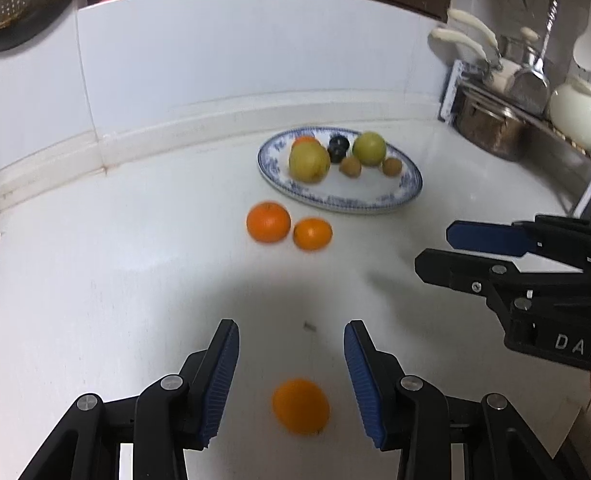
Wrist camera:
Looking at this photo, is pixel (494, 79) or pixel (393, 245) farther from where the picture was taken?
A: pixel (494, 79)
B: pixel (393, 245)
A
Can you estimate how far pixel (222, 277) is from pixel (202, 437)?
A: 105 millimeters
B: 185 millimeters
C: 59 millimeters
B
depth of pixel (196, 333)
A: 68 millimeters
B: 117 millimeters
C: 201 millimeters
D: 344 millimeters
C
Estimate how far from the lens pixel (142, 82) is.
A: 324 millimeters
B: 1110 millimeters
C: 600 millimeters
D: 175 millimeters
A
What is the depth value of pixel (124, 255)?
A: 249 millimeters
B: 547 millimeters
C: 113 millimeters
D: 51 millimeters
A
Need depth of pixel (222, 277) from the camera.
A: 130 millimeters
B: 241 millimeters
B
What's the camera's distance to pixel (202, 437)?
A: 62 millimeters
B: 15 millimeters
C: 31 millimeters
A
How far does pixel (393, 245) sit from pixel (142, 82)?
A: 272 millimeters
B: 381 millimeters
B
